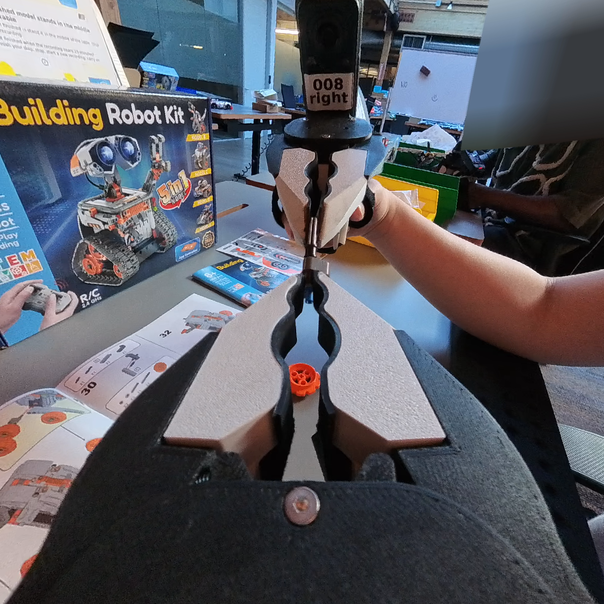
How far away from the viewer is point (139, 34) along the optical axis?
1.547 metres

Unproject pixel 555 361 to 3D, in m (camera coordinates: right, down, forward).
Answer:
(0.289, 0.068, 0.322)

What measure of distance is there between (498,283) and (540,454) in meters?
0.173

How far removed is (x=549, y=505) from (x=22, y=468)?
37.7 centimetres

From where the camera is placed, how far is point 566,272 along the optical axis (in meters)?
1.026

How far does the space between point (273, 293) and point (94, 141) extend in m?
0.317

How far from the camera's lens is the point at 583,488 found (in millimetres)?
937

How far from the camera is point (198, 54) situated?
4.688 meters

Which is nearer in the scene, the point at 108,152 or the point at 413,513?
the point at 413,513

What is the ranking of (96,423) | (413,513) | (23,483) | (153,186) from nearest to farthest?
(413,513) → (23,483) → (96,423) → (153,186)

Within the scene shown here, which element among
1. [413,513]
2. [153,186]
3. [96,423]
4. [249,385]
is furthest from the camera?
[153,186]

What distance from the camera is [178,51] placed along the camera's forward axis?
14.421 feet

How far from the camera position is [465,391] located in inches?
2.90

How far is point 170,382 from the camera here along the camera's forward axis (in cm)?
7.9

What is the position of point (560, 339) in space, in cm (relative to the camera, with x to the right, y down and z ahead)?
(28.1, 4.2, 30.8)

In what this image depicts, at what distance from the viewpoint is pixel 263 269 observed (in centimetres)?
48.5

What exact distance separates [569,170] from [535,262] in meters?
0.300

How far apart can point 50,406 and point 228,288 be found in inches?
9.04

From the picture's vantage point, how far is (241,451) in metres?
0.067

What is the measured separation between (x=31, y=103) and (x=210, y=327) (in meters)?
0.253

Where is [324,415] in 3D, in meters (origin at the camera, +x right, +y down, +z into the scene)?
(0.006, 0.029, 0.074)

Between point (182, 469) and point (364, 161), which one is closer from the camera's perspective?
point (182, 469)
